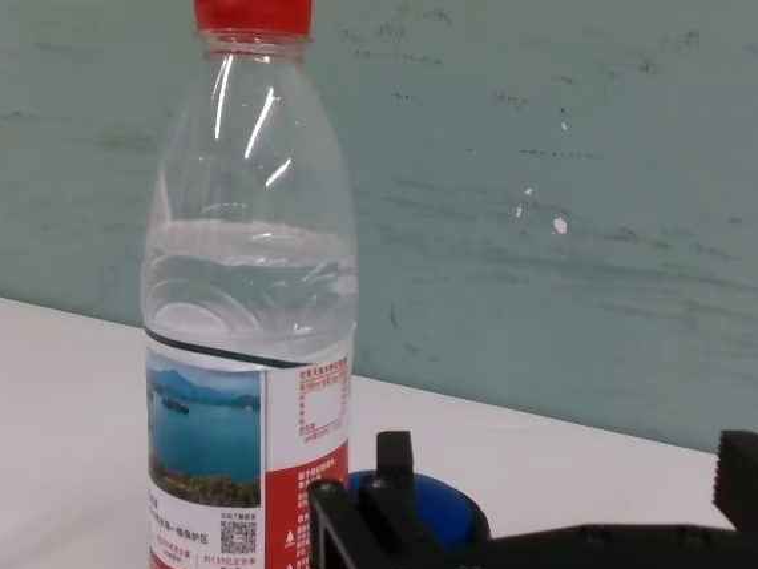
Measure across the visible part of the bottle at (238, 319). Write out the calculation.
True size: about 6.0 cm
Edge pixels: (144, 319), (354, 319)
Apparent size = 354 - 144 = 210 px
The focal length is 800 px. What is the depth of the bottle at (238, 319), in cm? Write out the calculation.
Distance from the camera = focal length * true size / apparent size = 800 * 6.0 / 210 = 22.9 cm
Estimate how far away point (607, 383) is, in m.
0.500
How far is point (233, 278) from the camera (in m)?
0.213
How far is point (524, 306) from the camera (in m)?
0.510
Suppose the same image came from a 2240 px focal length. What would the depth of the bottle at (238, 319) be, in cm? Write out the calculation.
Distance from the camera = focal length * true size / apparent size = 2240 * 6.0 / 210 = 64.0 cm
